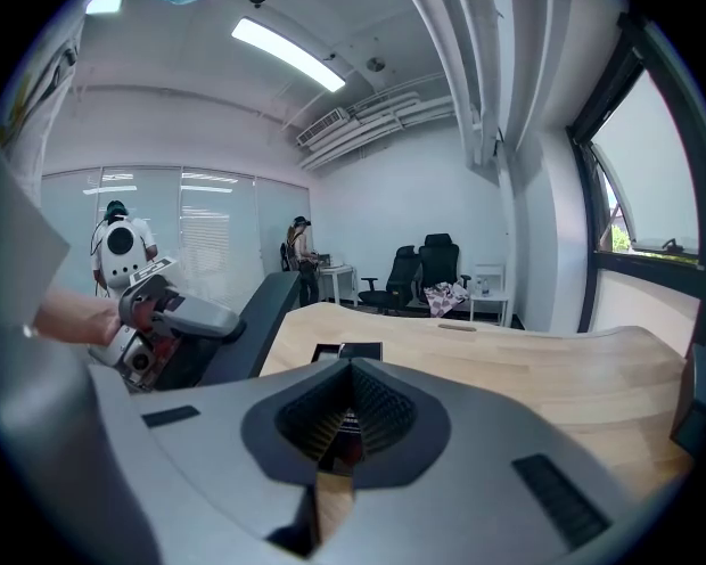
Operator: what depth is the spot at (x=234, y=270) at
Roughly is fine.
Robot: ~2.2 metres
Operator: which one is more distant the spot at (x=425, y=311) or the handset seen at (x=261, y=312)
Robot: the spot at (x=425, y=311)
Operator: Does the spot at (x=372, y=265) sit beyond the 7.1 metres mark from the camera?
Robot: no
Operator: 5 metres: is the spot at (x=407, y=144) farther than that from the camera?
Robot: no
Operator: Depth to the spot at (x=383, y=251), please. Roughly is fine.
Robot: ~2.7 metres
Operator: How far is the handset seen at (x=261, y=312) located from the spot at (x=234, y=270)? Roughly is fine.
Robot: ~2.7 metres
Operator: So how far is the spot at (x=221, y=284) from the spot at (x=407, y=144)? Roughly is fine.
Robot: ~3.5 metres
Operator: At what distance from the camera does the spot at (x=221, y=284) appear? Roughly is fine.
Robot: ~2.1 metres
